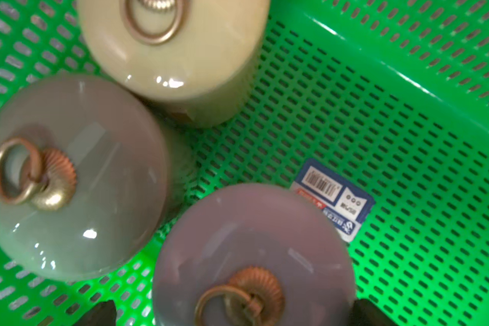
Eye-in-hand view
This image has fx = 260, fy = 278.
Input: To move the basket @ (427, 81) to the centre of the picture, should it be slid right or left?
Output: left
Input: Is the basket @ (427, 81) closer to the right or left edge of the photo?
Output: right
